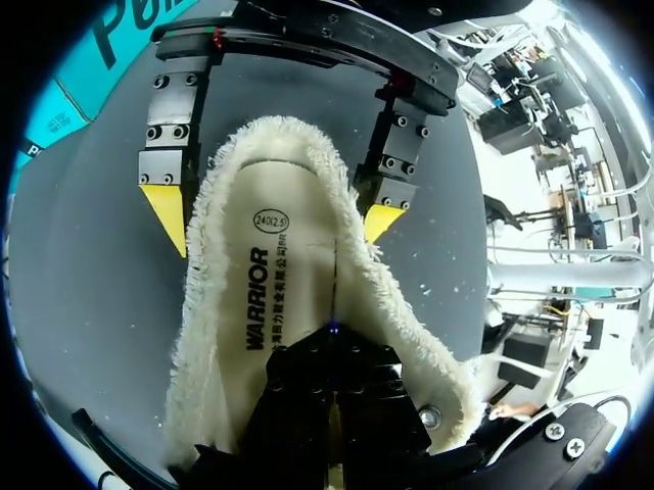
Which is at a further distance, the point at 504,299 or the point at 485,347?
the point at 504,299

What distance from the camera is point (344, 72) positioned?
0.148 meters

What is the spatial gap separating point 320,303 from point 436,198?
0.463 feet

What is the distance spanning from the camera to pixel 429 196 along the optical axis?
169 mm

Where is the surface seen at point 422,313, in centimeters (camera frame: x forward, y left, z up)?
(15.9, -7.2, -5.1)

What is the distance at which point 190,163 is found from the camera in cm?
6.4

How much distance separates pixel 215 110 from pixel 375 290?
151mm

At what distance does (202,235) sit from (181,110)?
0.051 meters

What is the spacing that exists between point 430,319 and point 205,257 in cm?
16.8

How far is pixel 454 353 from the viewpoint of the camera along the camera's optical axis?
0.578 ft

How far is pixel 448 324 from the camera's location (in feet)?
0.563

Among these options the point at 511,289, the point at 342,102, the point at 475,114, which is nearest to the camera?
the point at 342,102

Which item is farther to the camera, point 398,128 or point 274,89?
point 274,89

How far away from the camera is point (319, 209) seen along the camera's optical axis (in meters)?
0.099

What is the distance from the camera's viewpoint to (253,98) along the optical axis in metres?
0.119

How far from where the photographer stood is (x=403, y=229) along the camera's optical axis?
15.5 centimetres

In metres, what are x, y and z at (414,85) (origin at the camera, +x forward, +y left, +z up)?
(0.064, -0.033, 0.067)

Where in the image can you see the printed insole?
(277, 277)
